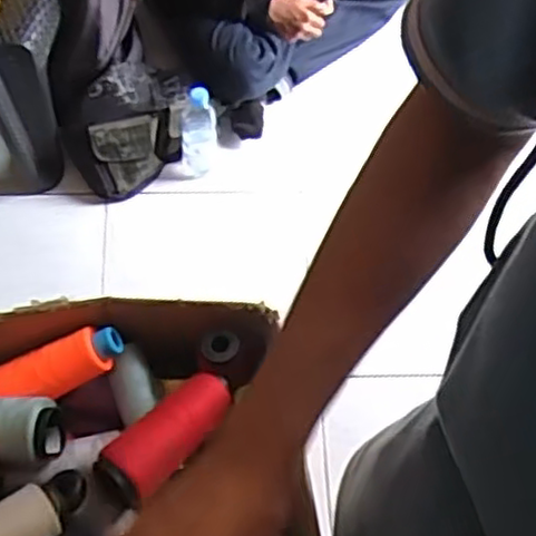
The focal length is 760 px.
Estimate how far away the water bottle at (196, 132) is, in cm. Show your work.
Endpoints: (199, 86), (197, 178)
Actual span ≈ 18.3 cm
Apparent span = sqrt((199 - 197)^2 + (178 - 86)^2) = 92 px
Distance = focal length * actual span / apparent span = 760 * 18.3 / 92 = 151.2 cm
